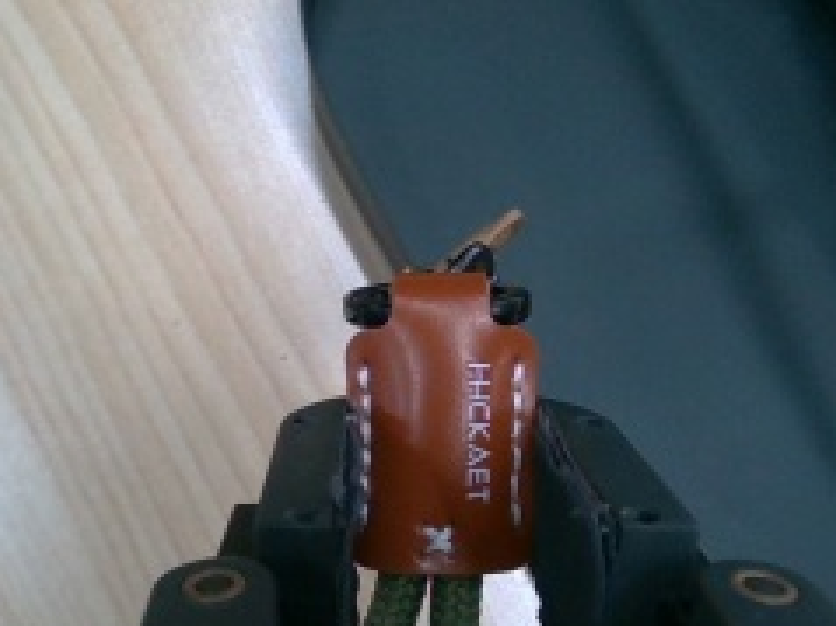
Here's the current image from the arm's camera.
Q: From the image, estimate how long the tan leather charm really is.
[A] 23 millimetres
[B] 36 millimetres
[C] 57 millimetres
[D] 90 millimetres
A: B
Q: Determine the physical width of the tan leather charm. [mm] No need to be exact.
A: 21 millimetres
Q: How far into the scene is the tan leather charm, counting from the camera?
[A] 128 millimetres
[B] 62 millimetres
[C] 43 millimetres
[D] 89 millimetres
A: D
